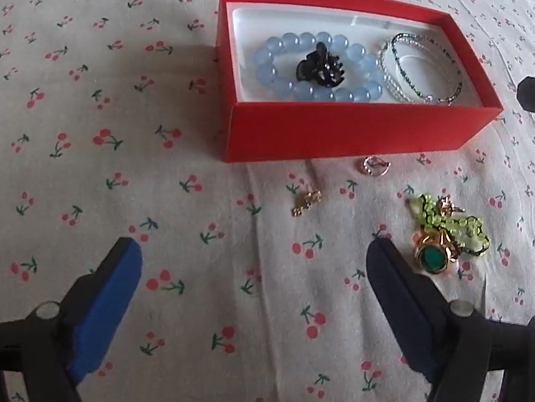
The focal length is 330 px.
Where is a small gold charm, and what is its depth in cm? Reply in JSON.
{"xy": [312, 197], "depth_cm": 18.3}
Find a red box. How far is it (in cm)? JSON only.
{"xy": [279, 129], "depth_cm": 16.2}
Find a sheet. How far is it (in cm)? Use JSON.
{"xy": [31, 107], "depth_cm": 17.8}
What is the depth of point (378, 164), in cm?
20.0
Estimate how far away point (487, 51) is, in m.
0.276
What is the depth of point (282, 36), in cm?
19.0
